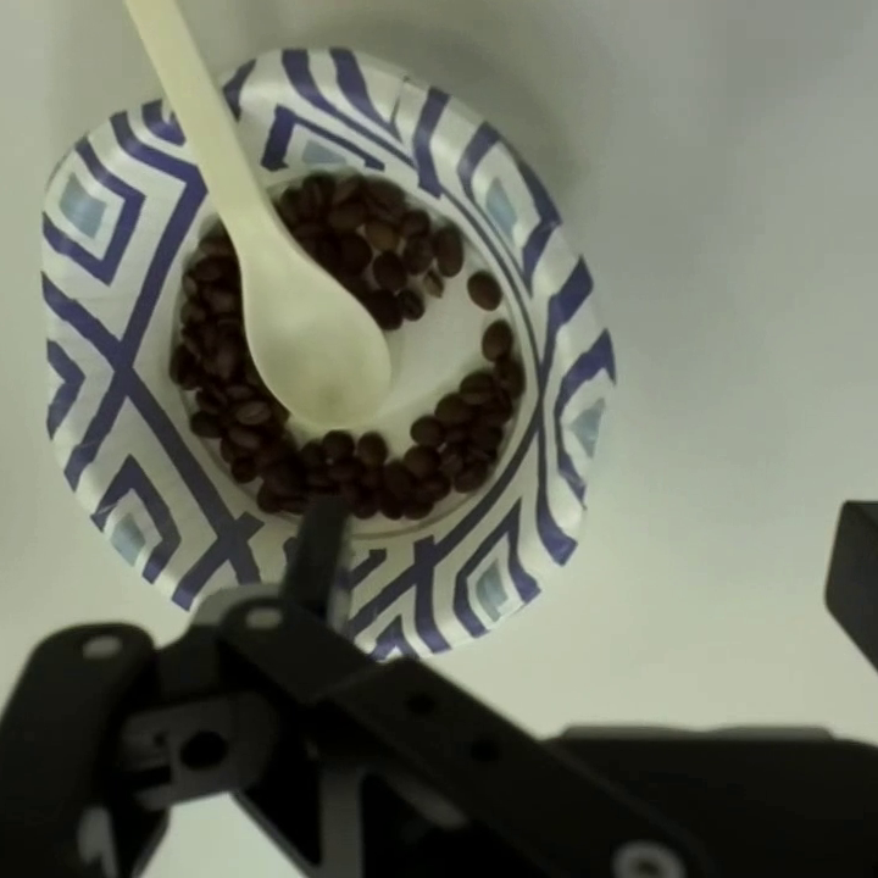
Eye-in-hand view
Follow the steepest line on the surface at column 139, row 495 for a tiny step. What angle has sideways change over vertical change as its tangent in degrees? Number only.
28
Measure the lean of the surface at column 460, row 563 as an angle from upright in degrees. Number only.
24
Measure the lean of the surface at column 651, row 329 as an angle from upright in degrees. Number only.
90
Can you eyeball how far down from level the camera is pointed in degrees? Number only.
64
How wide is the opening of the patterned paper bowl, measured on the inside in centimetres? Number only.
13.4
